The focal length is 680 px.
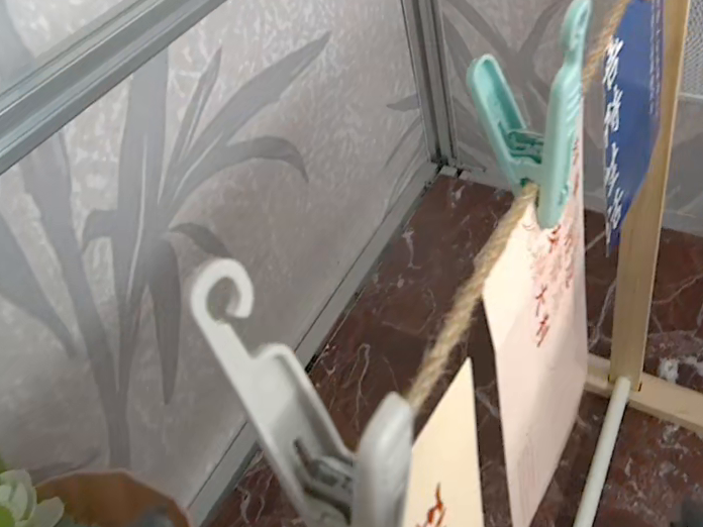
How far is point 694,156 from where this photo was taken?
0.76 metres

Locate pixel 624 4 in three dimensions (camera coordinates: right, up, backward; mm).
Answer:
(116, 102, -266)

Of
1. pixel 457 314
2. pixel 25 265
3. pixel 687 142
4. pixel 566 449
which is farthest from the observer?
pixel 687 142

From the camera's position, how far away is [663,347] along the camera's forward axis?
25.77 inches

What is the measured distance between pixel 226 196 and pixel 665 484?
44.3 centimetres

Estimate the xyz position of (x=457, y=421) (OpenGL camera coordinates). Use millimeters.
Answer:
(29, -39, -189)

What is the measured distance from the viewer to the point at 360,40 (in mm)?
734

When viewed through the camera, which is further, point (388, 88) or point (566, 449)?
point (388, 88)

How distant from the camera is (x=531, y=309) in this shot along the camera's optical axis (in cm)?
23.4

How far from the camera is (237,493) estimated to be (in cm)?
66.1

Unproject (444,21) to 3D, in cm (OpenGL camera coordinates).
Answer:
(11.8, 28.3, -80.9)

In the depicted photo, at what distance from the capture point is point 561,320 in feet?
0.88

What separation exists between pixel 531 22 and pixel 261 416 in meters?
0.71

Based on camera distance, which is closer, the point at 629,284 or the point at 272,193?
the point at 629,284

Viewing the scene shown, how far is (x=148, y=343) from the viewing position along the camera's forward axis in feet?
1.96

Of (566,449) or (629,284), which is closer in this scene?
(629,284)

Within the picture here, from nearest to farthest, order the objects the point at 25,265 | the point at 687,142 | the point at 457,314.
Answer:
the point at 457,314 → the point at 25,265 → the point at 687,142

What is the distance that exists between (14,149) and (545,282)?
0.32 meters

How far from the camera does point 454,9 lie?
79.0cm

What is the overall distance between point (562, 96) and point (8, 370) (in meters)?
0.44

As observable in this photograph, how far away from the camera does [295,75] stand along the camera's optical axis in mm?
662

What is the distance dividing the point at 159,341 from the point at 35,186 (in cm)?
18.2
